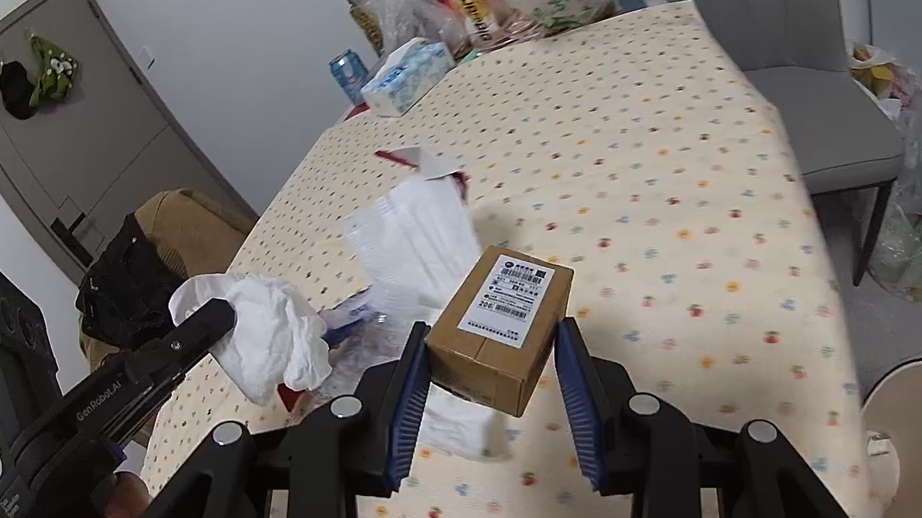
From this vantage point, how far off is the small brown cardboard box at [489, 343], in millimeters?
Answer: 109 mm
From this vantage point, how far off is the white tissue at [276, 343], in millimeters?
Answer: 174 mm
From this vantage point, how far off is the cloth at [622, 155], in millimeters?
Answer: 316 mm
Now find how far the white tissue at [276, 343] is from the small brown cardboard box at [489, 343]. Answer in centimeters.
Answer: 12.6 cm
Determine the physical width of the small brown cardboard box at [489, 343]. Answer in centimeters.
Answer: 3.2 cm
